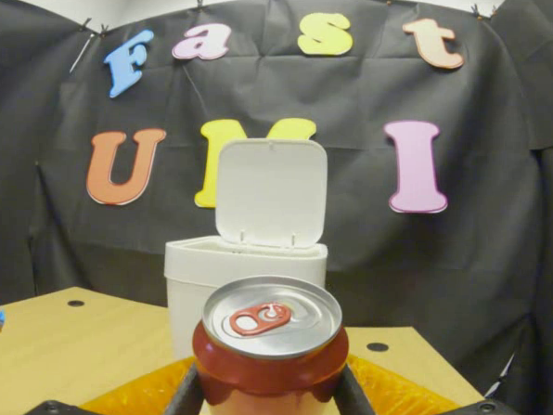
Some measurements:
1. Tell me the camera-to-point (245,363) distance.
9.1cm
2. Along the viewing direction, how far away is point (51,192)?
89.4cm
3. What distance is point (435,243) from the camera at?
73.5cm
